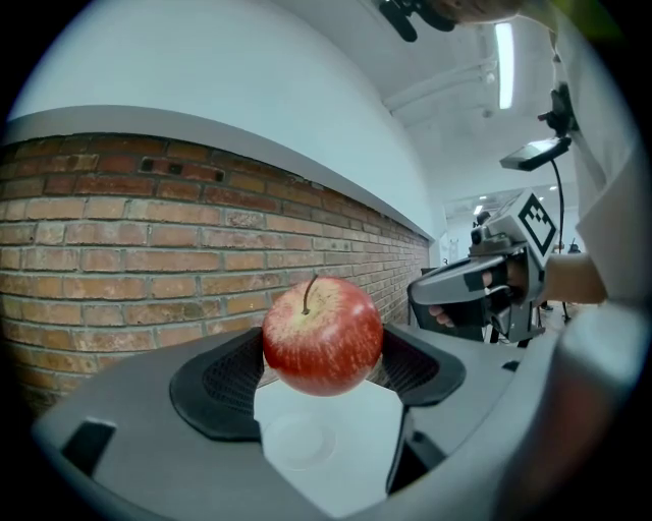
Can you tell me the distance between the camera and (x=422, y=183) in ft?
5.97

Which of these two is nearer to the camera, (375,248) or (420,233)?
(375,248)

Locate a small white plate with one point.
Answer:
(300,439)

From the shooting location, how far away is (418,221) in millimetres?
1296

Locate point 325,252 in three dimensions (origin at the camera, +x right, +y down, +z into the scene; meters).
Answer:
(0.003, -0.019, 0.604)

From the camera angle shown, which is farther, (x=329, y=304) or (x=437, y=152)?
(x=437, y=152)

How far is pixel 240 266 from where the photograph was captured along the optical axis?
378 millimetres

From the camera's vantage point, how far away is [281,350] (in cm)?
6.7

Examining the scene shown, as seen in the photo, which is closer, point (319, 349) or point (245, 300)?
point (319, 349)

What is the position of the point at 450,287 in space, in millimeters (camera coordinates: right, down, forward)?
(120, 28, 121)

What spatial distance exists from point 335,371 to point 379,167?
0.92 m

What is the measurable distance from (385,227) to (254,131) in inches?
38.29

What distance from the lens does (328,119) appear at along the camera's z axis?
0.46 m

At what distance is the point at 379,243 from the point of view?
94.9 cm

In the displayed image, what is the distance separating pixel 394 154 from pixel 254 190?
1.16 m

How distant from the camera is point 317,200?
58.8cm

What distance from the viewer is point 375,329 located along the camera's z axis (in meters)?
0.07

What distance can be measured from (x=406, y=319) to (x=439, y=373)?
5.195 feet

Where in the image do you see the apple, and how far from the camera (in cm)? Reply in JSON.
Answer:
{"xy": [322, 337], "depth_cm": 6.5}
